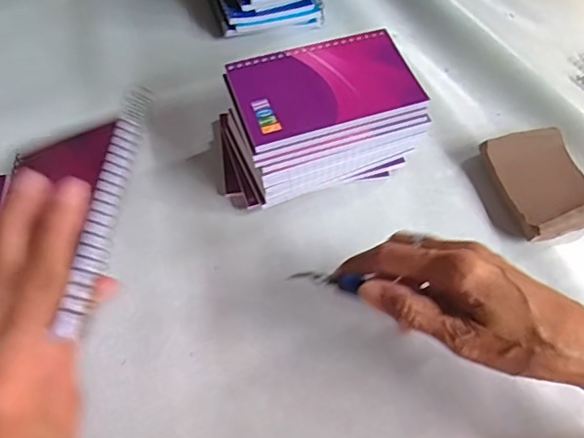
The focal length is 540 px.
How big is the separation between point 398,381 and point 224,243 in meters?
0.156

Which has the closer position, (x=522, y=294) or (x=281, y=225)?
(x=522, y=294)

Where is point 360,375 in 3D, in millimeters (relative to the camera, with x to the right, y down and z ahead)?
(45, 101, 349)

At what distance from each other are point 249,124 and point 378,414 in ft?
0.685

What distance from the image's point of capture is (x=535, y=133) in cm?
42.9

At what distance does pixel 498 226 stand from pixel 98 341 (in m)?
0.302

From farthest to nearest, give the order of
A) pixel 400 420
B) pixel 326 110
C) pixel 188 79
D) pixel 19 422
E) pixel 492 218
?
pixel 188 79 > pixel 492 218 > pixel 326 110 > pixel 400 420 > pixel 19 422

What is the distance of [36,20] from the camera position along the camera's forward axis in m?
0.522

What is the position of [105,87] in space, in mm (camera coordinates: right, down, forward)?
(-166, -117, 486)

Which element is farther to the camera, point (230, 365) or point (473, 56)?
point (473, 56)

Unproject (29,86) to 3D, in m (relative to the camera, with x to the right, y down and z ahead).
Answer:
(-0.236, -0.119, 0.491)

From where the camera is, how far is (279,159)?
373 mm

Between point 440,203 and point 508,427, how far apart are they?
0.168m

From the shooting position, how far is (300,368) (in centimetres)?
35.6

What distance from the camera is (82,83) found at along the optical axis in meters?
0.490

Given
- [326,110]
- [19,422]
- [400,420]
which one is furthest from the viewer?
[326,110]

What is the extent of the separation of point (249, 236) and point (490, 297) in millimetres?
191

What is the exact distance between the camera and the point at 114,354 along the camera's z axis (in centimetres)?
36.4

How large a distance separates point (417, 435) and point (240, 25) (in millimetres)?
378

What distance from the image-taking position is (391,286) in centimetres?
28.8

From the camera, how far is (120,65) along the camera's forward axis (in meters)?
0.495

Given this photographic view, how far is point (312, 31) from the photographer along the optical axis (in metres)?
0.514

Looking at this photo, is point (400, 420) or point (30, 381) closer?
point (30, 381)
